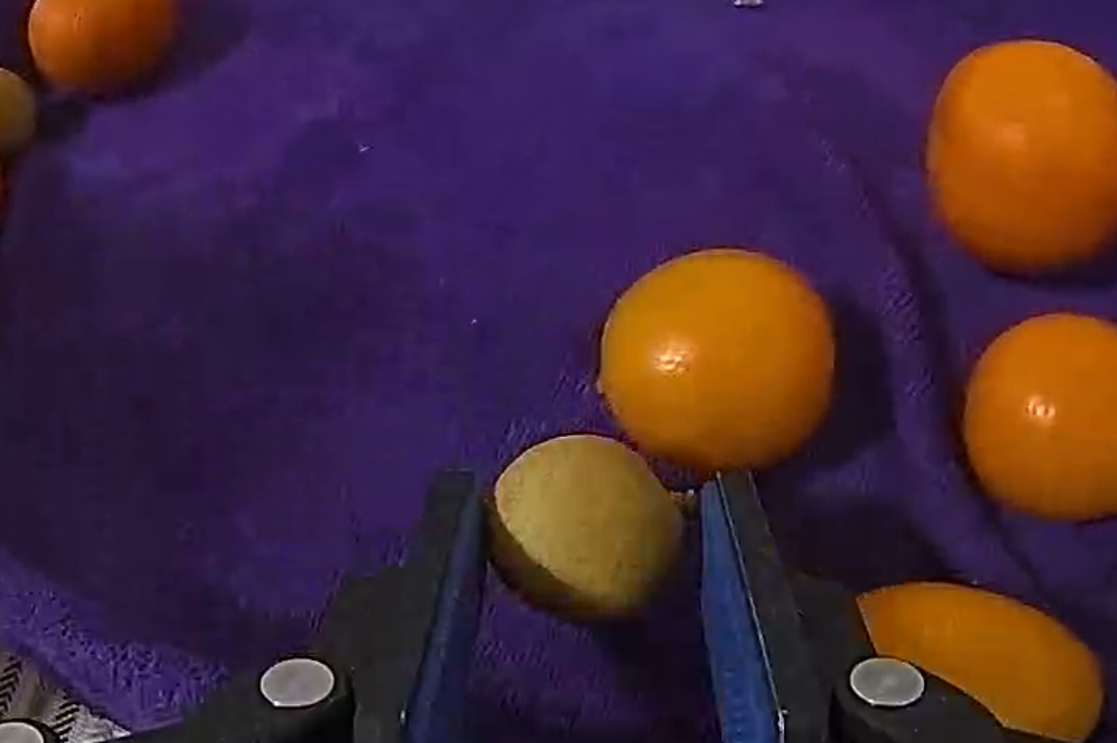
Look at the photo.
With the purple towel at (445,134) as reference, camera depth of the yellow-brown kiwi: closer.
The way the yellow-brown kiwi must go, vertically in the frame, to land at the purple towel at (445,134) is up.
